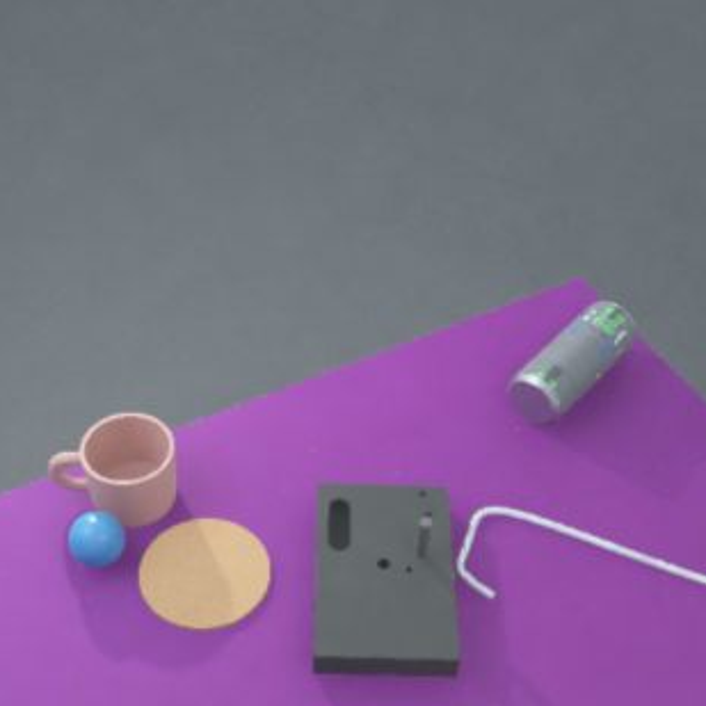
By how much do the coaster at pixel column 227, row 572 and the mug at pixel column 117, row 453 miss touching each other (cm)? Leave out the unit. 1.5
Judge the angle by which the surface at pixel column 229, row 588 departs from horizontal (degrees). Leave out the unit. 0
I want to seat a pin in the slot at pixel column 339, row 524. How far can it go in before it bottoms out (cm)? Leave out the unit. 1.4
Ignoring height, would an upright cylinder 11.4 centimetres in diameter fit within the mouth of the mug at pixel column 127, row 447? No.
